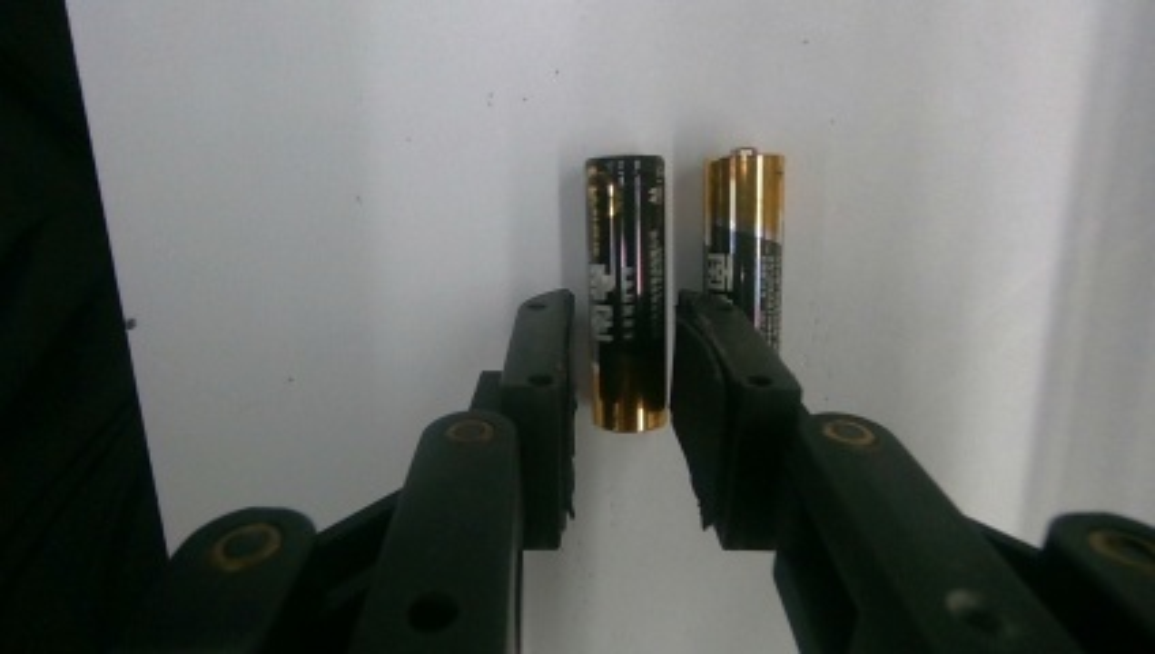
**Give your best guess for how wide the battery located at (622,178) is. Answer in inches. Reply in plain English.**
The span of the battery located at (622,178) from edge to edge is 0.4 in.

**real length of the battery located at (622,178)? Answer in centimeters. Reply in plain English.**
Physically, the battery located at (622,178) is about 4.2 cm in length.

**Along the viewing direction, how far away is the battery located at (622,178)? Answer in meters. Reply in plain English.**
From the viewpoint of this photo, the battery located at (622,178) is 0.086 m away.

